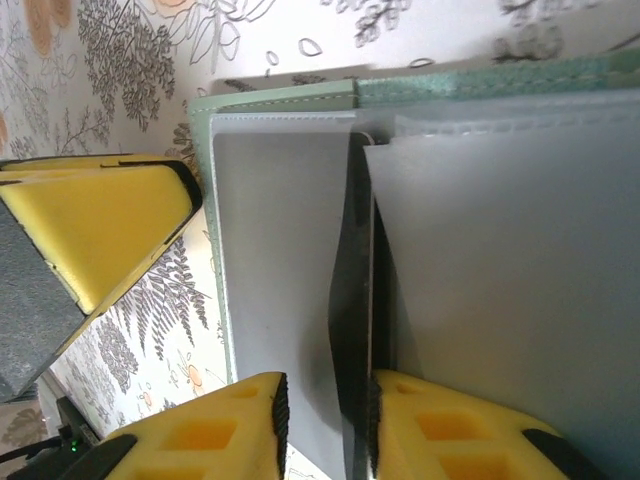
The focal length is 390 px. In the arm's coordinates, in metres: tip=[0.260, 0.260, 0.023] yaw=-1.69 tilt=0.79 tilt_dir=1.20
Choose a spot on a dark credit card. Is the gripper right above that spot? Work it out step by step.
Dark credit card: pixel (351, 300)
Spot straight below the gripper: (338, 381)
Offset right in the picture ≈ 0.004 m
Offset up in the picture ≈ 0.023 m
Picture right, in the arm's axes = (cos(yaw), sin(yaw)) = (cos(-1.69), sin(-1.69)) = (-0.119, -0.993)
Picture up, in the arm's axes = (-sin(yaw), cos(yaw)) = (0.993, -0.119)
Move = offset right · picture right + offset up · picture up = 0.004 · (-0.119, -0.993) + 0.023 · (0.993, -0.119) = (0.022, -0.007) m
Target = tip + move = (0.260, 0.260) + (0.022, -0.007) = (0.282, 0.253) m
Length of the move = √(0.022² + (-0.007)²) = 0.023 m
Lined up (within 0.02 m)? 0.023 ≥ 0.02, so no
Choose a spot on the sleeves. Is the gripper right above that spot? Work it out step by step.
Sleeves: pixel (280, 250)
Spot straight below the gripper: (338, 381)
Offset right in the picture ≈ -0.023 m
Offset up in the picture ≈ 0.029 m
Picture right, in the arm's axes = (cos(yaw), sin(yaw)) = (cos(-1.69), sin(-1.69)) = (-0.119, -0.993)
Picture up, in the arm's axes = (-sin(yaw), cos(yaw)) = (0.993, -0.119)
Move = offset right · picture right + offset up · picture up = -0.023 · (-0.119, -0.993) + 0.029 · (0.993, -0.119) = (0.032, 0.019) m
Target = tip + move = (0.260, 0.260) + (0.032, 0.019) = (0.292, 0.279) m
Length of the move = √(0.032² + 0.019²) = 0.037 m
Lined up (within 0.02 m)? 0.037 ≥ 0.02, so no
